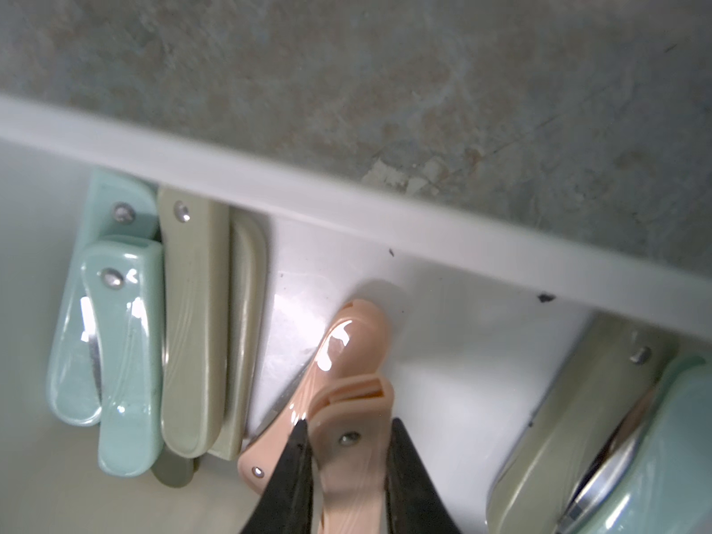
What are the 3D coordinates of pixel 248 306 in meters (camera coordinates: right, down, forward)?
(-0.037, 0.013, 0.101)

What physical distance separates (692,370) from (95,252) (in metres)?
0.17

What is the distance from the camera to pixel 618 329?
96 mm

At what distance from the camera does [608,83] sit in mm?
84

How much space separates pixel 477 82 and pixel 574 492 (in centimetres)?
12.8

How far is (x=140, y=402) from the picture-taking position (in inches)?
4.06

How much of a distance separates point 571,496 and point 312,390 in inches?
3.74

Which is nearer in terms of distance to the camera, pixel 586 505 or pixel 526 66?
pixel 526 66

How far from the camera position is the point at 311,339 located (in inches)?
4.38

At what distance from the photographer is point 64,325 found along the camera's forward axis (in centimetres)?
9.6

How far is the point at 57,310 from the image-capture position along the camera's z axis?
0.10m

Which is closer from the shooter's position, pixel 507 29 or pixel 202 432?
pixel 507 29

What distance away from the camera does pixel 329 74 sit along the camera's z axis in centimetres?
8.8

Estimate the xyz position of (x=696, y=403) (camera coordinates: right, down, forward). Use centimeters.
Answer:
(9.2, 3.5, 8.6)

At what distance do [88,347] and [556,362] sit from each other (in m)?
0.16

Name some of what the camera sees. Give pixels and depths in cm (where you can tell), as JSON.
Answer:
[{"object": "pink fruit knife", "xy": [353, 402], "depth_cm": 8.2}, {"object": "box", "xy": [324, 199]}]

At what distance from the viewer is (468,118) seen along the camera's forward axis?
0.292 ft
